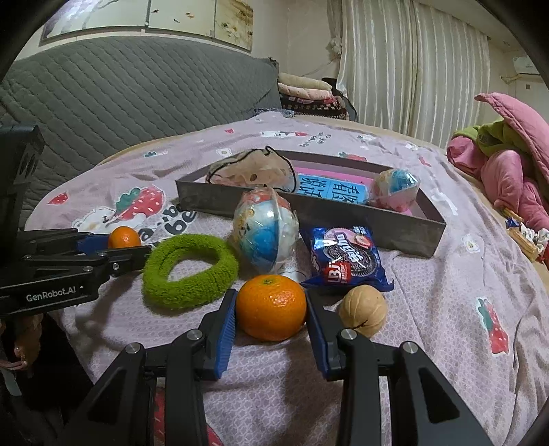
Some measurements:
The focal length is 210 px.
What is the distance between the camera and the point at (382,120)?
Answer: 2.146 m or so.
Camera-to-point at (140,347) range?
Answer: 0.062 m or so.
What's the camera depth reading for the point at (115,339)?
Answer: About 0.106 m from the camera.
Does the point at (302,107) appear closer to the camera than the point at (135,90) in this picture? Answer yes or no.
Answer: no
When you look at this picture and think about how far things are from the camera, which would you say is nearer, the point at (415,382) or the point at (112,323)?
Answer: The point at (415,382) is closest.
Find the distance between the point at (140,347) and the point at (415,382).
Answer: It comes to 0.099 m.
